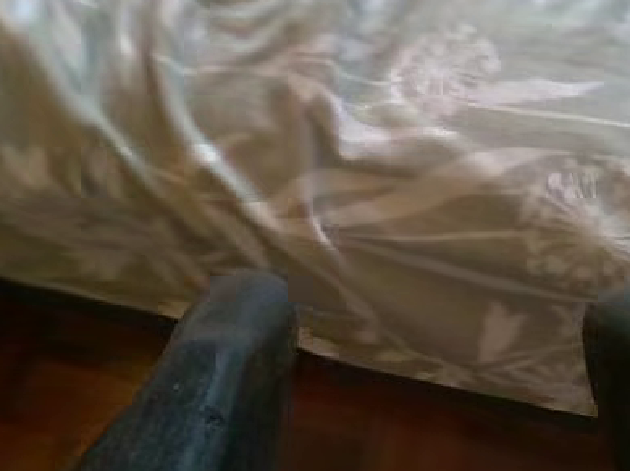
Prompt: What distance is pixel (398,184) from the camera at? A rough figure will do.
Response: 0.34 m.

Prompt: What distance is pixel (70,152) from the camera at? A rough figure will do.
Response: 0.37 m.

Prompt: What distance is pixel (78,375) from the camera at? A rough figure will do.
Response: 0.88 m.

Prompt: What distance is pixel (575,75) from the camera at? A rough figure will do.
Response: 0.34 m.

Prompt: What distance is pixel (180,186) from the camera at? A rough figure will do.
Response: 0.36 m.

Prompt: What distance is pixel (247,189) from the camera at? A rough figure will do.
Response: 0.36 m.

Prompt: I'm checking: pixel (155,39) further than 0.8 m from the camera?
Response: No.

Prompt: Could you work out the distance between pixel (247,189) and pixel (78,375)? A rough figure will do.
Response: 0.62 m.

